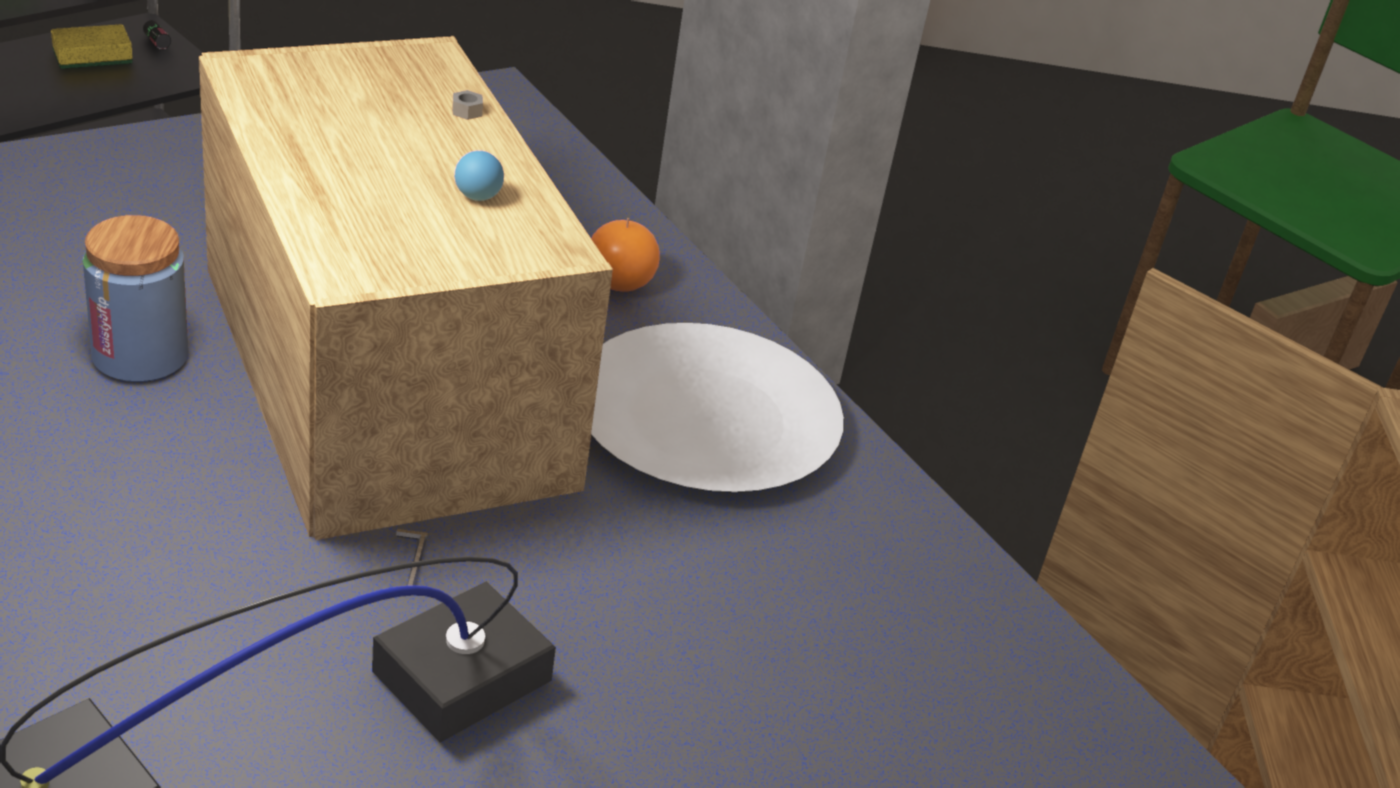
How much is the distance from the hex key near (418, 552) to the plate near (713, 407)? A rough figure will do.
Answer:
Somewhere around 0.3 meters.
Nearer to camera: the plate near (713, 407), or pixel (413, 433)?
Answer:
It's pixel (413, 433).
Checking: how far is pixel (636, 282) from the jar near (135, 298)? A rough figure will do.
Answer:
I get 0.5 meters.
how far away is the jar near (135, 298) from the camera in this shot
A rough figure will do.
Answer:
1.4 meters from the camera.
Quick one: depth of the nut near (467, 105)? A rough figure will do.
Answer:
That's 1.5 meters.
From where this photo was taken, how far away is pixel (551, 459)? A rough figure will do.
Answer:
Close to 1.4 meters.
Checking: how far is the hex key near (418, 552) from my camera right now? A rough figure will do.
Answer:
1.4 meters.
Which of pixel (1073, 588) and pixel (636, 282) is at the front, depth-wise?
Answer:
Pixel (636, 282), I think.
